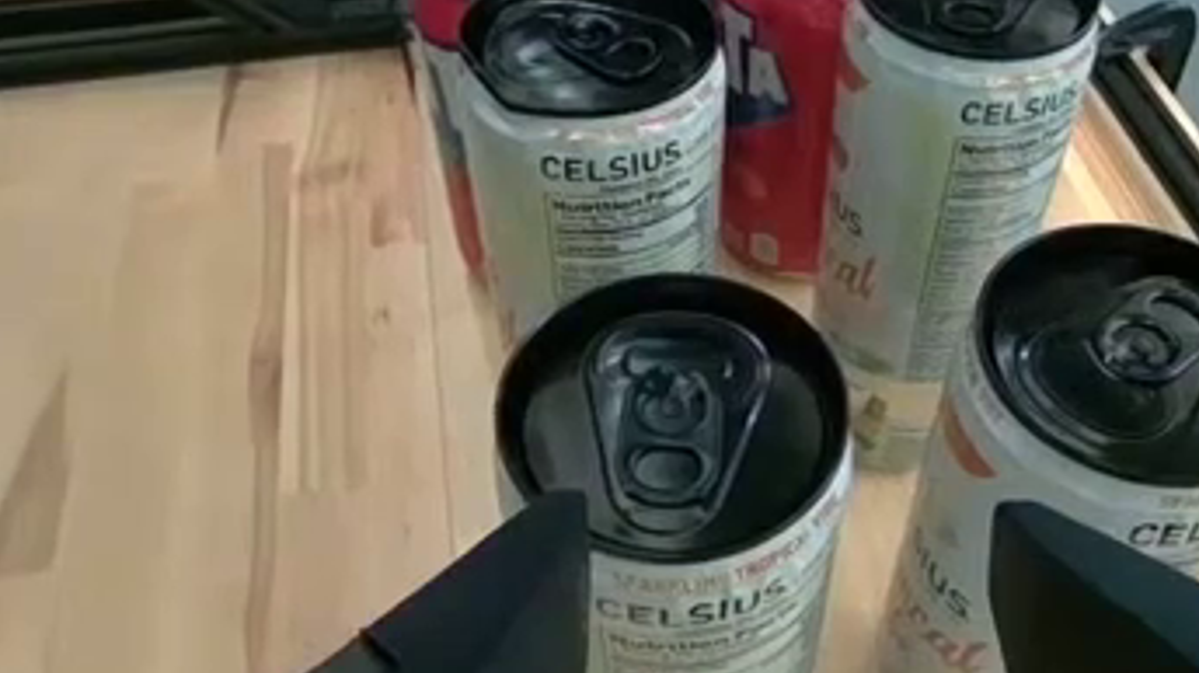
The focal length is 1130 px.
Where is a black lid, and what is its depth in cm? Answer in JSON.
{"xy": [590, 33], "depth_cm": 23.8}
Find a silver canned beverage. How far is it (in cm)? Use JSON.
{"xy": [967, 29], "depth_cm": 24.0}
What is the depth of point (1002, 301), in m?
0.191
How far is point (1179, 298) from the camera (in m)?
0.191
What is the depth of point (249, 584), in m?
0.482
